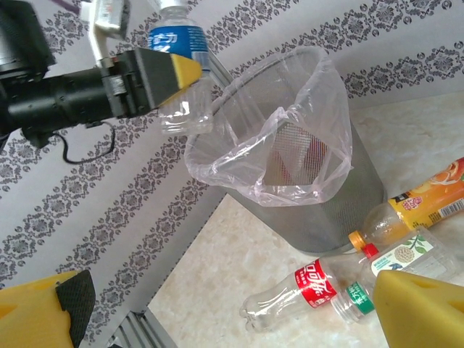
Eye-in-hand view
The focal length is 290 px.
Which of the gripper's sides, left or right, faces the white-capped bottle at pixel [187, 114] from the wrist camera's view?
left
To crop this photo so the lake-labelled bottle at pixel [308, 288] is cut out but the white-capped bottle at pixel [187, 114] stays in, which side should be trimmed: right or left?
right
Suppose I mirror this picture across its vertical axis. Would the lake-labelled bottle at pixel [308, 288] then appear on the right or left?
left
